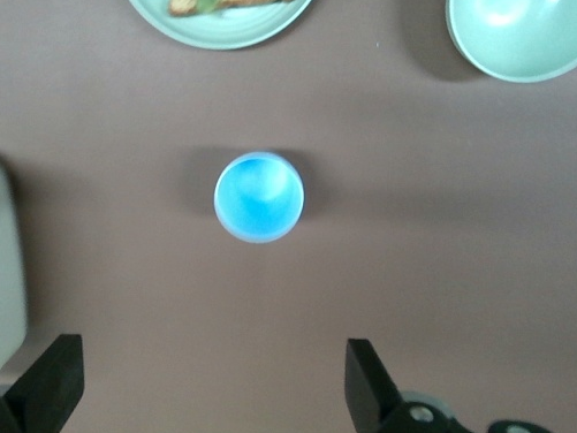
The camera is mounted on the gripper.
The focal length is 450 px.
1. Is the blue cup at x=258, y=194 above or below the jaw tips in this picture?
above
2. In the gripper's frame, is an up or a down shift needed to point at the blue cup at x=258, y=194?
up
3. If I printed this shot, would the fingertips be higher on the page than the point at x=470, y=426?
yes
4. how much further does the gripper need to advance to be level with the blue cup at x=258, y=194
30.5 cm
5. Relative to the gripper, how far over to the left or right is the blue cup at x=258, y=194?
2.6 cm to the right
